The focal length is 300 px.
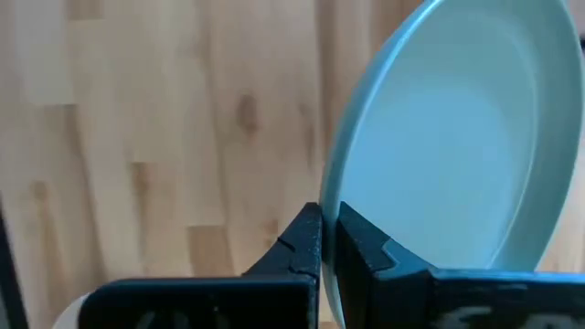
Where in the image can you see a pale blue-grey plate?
(457, 155)

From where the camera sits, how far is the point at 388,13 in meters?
0.237

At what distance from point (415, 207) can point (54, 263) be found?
34.5 centimetres

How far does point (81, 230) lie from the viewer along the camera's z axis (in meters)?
0.286

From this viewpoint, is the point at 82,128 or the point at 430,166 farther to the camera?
the point at 82,128

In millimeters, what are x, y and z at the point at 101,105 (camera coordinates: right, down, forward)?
(-176, -53, 264)

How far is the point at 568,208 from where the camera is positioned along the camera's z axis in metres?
0.253

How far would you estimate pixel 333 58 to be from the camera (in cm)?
24.6

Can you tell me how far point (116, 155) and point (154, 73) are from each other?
0.083 m

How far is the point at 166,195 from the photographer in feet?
0.900

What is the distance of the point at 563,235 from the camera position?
0.257 metres

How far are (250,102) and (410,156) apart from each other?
6.46 inches

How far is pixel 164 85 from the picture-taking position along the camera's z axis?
0.846 ft

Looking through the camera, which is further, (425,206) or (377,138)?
(425,206)

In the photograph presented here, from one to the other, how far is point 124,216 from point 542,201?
330 millimetres

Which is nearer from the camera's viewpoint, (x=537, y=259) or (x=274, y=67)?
(x=537, y=259)

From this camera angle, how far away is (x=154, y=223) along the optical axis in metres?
0.280

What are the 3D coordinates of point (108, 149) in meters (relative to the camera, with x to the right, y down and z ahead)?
(-0.174, -0.014, 0.270)
